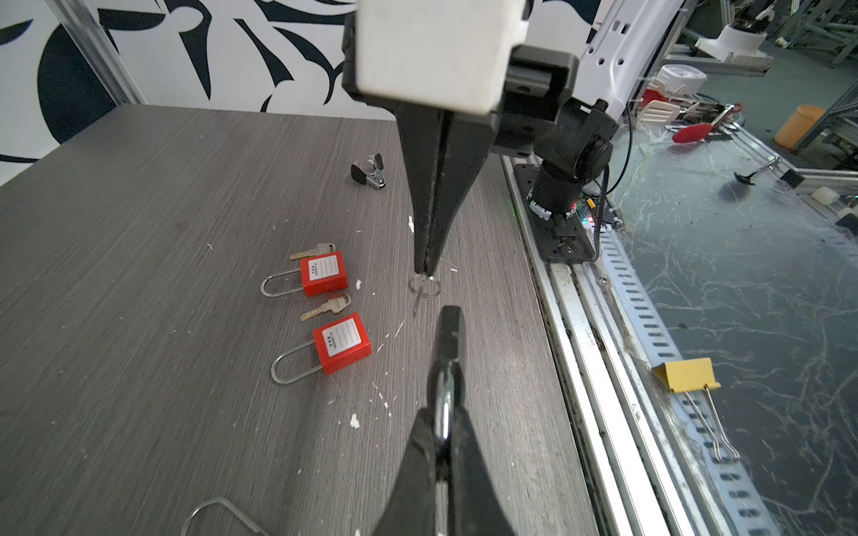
> With scissors working down from the picture's top, which of the red padlock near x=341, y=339 or the key near x=323, y=248 do they reach first?
The key
> Which side of the photo, top or bottom, should a crop start from so that the key near x=323, y=248 disappears before the red padlock?
Top
